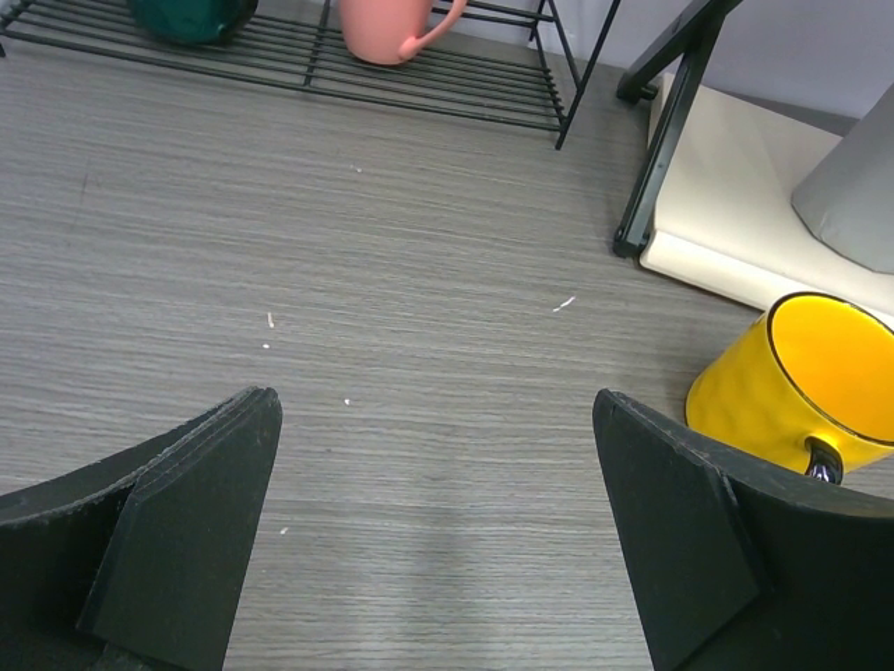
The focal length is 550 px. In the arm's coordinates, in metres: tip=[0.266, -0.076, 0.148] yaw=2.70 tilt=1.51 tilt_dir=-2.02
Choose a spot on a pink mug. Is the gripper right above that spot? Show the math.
Pink mug: at (383, 31)
Where the gripper would land: (382, 542)
Gap right in the picture ≈ -0.029 m
Gap up in the picture ≈ 0.375 m
Picture right, in the arm's axes = (cos(yaw), sin(yaw)) = (cos(2.70), sin(2.70)) = (-0.904, 0.427)
Picture up, in the arm's axes = (-sin(yaw), cos(yaw)) = (-0.427, -0.904)
Move = gap right * picture right + gap up * picture up = -0.029 * (-0.904, 0.427) + 0.375 * (-0.427, -0.904) = (-0.134, -0.351) m
Target = tip + move = (0.266, -0.076) + (-0.134, -0.351) = (0.132, -0.427) m
Length of the move = sqrt((-0.134)^2 + (-0.351)^2) = 0.376 m
Lined up (within 0.02 m)? 0.376 >= 0.02, so no
